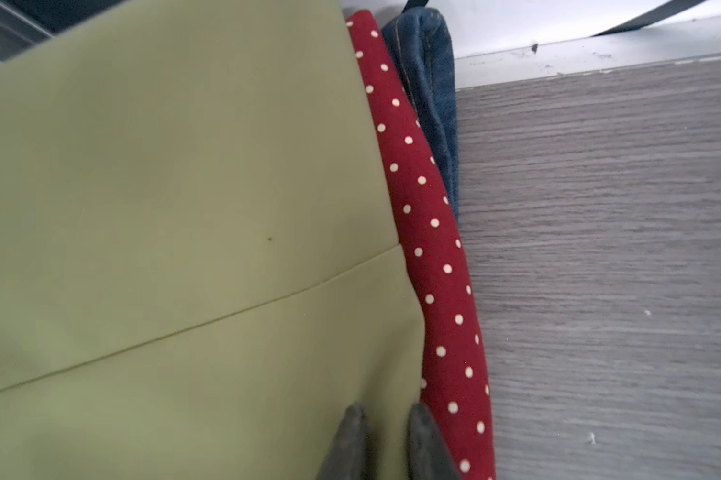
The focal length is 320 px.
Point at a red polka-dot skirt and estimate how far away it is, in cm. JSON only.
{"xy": [440, 276], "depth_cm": 11.4}
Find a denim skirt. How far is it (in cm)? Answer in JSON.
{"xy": [430, 68], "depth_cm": 15.2}
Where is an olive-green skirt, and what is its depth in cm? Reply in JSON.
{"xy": [162, 192], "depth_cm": 11.0}
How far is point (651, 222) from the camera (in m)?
0.141
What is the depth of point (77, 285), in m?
0.112
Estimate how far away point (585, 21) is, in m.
0.175
